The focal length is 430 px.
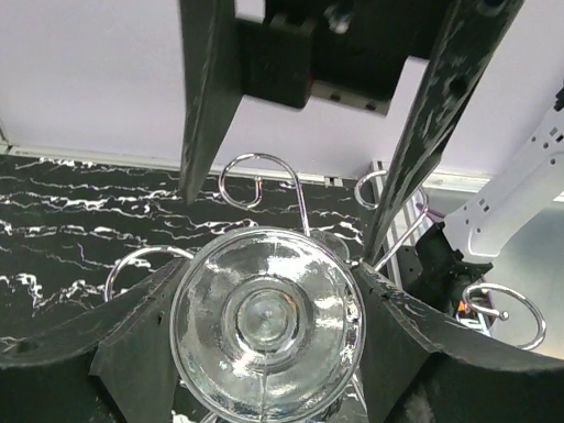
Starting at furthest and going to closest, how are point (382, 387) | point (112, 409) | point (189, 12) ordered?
point (189, 12), point (382, 387), point (112, 409)

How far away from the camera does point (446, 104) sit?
0.576ft

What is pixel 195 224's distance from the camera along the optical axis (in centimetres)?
69.7

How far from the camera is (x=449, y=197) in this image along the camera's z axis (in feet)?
2.69

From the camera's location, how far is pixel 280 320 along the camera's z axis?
0.12 metres

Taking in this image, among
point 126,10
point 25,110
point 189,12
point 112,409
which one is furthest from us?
point 25,110

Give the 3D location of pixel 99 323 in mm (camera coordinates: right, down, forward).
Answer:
(-38, 23, 87)

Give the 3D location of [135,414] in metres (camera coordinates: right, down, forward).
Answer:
(-0.030, 0.041, 0.085)

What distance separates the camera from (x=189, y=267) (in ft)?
0.41

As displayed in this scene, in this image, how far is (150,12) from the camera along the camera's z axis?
25.45 inches

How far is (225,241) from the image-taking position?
0.428ft

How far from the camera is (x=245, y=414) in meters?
0.11

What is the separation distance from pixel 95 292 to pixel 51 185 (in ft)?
0.78

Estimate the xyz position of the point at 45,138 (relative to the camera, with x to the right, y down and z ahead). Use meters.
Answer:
(-0.456, -0.140, 0.814)

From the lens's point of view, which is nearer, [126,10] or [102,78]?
[126,10]

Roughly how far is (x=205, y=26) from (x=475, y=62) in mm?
113

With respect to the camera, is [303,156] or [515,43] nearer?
[515,43]

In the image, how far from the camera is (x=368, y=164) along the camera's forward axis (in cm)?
86.6

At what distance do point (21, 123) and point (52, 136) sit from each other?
2.19 inches

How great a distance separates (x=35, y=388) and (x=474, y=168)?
0.92 metres

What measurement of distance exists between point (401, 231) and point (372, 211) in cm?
6.5

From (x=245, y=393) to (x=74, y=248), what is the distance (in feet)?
1.97

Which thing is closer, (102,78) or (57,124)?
(102,78)
